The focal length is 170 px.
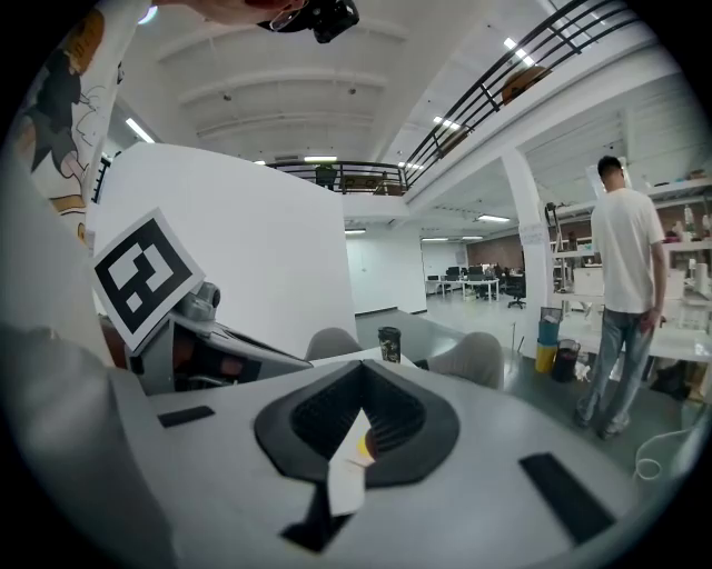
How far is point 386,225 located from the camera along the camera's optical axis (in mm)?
4469

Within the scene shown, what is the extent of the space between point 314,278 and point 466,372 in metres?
1.317

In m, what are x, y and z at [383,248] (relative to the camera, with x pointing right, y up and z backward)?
(0.618, 0.880, -4.426)

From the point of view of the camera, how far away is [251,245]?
1.239m

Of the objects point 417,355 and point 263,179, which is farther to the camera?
point 417,355

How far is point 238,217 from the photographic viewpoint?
121.5 centimetres

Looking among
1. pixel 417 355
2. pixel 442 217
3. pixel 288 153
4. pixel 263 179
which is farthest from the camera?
pixel 288 153

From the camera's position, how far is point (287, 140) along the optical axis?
4198 millimetres

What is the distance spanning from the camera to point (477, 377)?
2.210ft

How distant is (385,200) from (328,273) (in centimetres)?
250.2

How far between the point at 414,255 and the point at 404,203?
164.1 centimetres

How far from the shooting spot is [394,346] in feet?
1.957

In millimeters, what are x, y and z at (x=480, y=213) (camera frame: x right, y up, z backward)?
(3297, 1856, -3887)

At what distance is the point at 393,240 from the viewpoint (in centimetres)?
449.2

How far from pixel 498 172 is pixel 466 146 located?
60.8 centimetres

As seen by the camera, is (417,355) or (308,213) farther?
(417,355)

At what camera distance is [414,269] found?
459.1 cm
